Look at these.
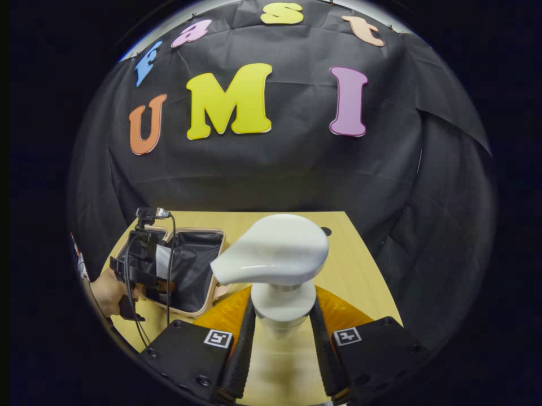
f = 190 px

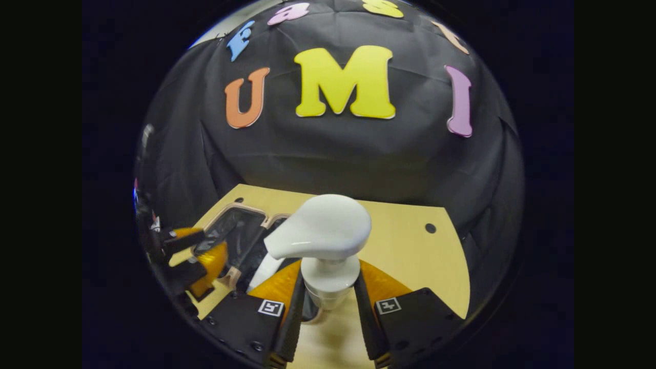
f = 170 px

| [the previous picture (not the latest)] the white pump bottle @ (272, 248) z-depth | 8 cm. |
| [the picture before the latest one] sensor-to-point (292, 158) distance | 64 cm. |
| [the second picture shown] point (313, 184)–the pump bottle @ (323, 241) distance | 67 cm. |
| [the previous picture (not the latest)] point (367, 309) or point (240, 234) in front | Point (367, 309). |
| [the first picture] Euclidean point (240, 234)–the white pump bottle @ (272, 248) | 59 cm. |
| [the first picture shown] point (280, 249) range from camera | 8 cm. |
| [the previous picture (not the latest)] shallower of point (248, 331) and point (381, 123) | Point (248, 331). |
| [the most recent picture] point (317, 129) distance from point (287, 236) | 58 cm. |
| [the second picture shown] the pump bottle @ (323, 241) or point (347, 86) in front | The pump bottle @ (323, 241). |
